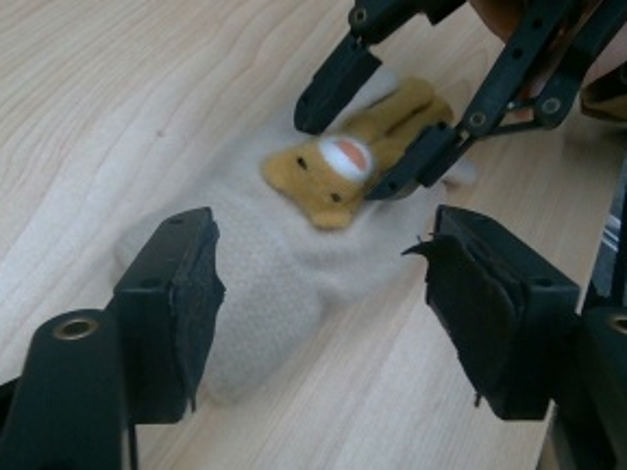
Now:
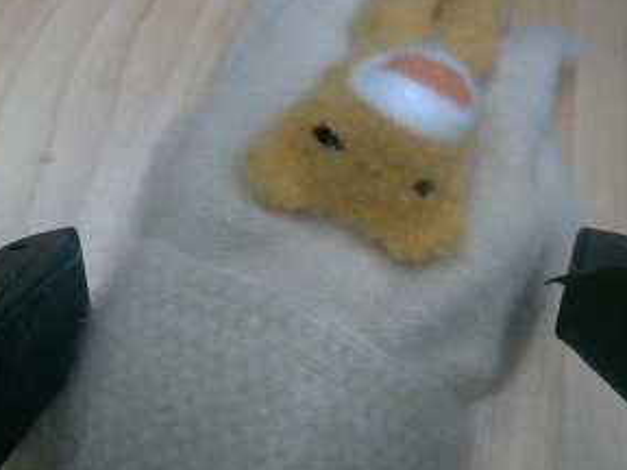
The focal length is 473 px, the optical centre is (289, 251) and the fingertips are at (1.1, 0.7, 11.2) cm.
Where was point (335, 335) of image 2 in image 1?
[276, 241]
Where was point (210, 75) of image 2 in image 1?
[262, 121]
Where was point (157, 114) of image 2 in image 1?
[229, 130]
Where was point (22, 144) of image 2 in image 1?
[151, 123]
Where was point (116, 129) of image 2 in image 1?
[203, 131]
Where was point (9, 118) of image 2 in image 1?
[148, 107]
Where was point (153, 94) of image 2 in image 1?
[229, 120]
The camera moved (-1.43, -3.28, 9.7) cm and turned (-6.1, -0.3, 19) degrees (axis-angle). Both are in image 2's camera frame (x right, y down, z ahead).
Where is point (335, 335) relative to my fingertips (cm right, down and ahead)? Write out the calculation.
Same point in image 1: (276, 241)
Lens distortion: small
Corrected for the turn = (276, 241) rotated by (6.1, 0.3, -19) degrees = (267, 196)
Shift in y = 196 - 335 = -139 px
Pixels from centre = 196 - 251 = -55 px
Depth = (focal length × move down - pixels from centre × move ahead) / shift = (473 × (-3.28) - (-55) × 9.7) / (-139) = (-1551.44 - (-533.5)) / (-139) = -1017.94 / (-139) = 7.3 cm
Right of the camera = (x - centre x) × depth / focal length = (335 - 289) × 7.3 / 473 = 0.7 cm
Down from the camera = (y - centre y) × depth / focal length = (335 - 251) × 7.3 / 473 = 1.3 cm
Offset = (right, down, depth) - fingertips = (0.7, 1.3, 7.3) - (1.1, 0.7, 11.2) = (-0.4, 0.6, -3.9) cm
Would the fingertips close on that exact spot? maybe
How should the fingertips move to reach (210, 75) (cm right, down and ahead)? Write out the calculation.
Same point in image 1: (262, 121)
Lens distortion: small
Corrected for the turn = (262, 121) rotated by (6.1, 0.3, -19) degrees = (213, 82)
Shift in y = 82 - 75 = 7 px, too small to triangulate
Depth by eye ≈ 14.5 cm
Right of the camera = (x - centre x) × depth / focal length = (210 - 289) × 14.5 / 473 = -2.4 cm
Down from the camera = (y - centre y) × depth / focal length = (75 - 251) × 14.5 / 473 = -5.4 cm
Offset = (right, down, depth) - fingertips = (-2.4, -5.4, 14.5) - (1.1, 0.7, 11.2) = (-3.5, -6.1, 3.3) cm
Would the fingertips close on that exact spot? no
